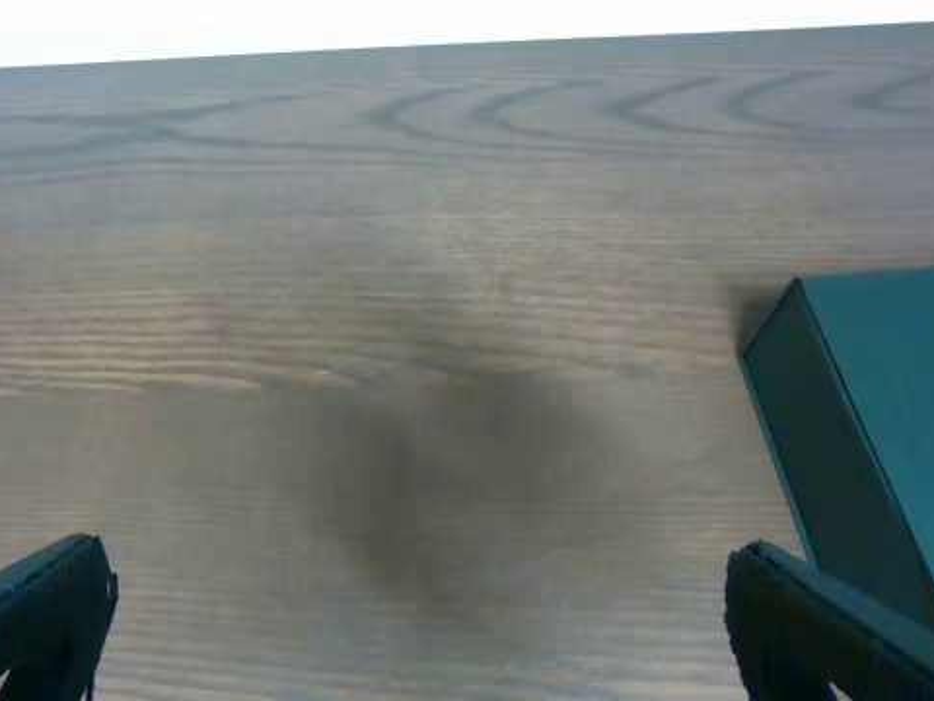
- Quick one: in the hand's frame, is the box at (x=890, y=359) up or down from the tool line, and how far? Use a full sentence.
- The up/down offset of the box at (x=890, y=359) from the tool axis, in the gripper frame, is 60 millimetres down.
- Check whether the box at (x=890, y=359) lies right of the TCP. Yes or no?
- yes
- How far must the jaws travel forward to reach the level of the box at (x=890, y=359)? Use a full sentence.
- The along-axis distance from the fingertips to the box at (x=890, y=359) works out to 191 millimetres.
